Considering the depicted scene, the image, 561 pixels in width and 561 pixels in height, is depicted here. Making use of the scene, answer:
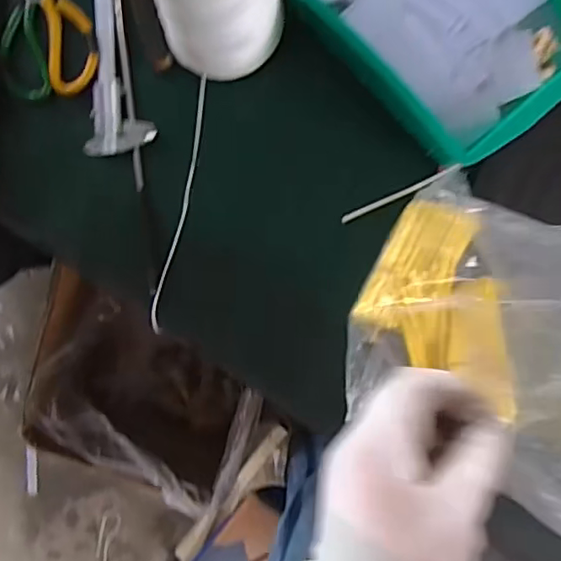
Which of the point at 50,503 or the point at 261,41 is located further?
the point at 50,503

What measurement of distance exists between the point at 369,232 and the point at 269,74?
20.0 cm

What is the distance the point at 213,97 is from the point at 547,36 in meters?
0.291

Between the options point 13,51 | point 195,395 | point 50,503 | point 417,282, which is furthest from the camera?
point 50,503

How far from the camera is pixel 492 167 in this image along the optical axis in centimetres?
53.9

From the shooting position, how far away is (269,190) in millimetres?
602

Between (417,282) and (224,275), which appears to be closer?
(417,282)

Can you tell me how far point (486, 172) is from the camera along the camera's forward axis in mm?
538

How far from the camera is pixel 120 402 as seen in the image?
3.739 ft

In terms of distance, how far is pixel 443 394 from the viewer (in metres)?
0.295

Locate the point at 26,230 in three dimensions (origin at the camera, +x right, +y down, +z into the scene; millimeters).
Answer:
(-260, -51, 566)

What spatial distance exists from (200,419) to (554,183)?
79.3cm

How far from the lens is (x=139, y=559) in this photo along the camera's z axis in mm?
1319

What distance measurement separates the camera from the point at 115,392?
1.138 metres

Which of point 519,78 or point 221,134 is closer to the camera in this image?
point 519,78

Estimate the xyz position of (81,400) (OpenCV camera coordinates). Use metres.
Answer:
(-0.317, 0.191, 0.899)

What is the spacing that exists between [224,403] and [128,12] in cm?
75.9

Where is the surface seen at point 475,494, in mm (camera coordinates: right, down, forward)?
(91, 101, 290)

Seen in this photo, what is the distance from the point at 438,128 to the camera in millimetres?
480

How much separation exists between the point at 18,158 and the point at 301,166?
291mm

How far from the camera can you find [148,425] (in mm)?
1147

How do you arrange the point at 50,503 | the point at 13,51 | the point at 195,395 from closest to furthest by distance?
the point at 13,51 → the point at 195,395 → the point at 50,503

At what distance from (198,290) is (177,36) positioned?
0.240m
